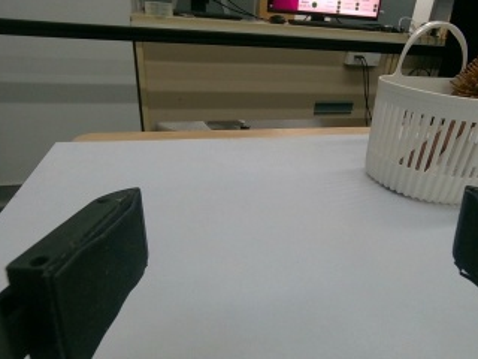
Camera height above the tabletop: 148 mm.
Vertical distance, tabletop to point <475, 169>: 41 mm.
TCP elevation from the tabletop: 91 mm.
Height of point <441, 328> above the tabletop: 0 mm.
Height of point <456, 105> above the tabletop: 95 mm.
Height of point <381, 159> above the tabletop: 30 mm.
